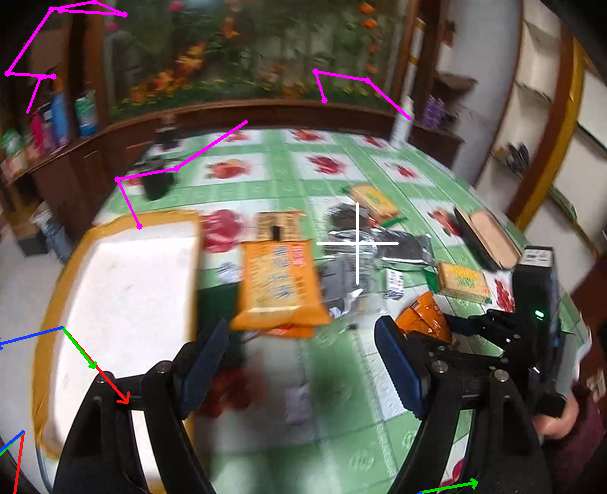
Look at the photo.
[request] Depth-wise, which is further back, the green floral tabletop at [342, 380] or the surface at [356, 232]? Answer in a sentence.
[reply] Comparing the surface at [356, 232] and the green floral tabletop at [342, 380], the more distant object is the surface at [356, 232].
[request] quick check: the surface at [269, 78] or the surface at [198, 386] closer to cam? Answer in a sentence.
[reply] Between the surface at [198, 386] and the surface at [269, 78], the nearer to the camera turns out to be the surface at [198, 386].
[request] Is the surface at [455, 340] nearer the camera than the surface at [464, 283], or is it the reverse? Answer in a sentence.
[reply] When the surface at [455, 340] and the surface at [464, 283] are compared by distance to the camera, the closer is the surface at [455, 340].
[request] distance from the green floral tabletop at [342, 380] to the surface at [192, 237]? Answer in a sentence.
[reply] As the crow flies, the green floral tabletop at [342, 380] to the surface at [192, 237] is 0.246 m.
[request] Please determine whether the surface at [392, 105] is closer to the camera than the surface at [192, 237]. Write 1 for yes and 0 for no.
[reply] 0
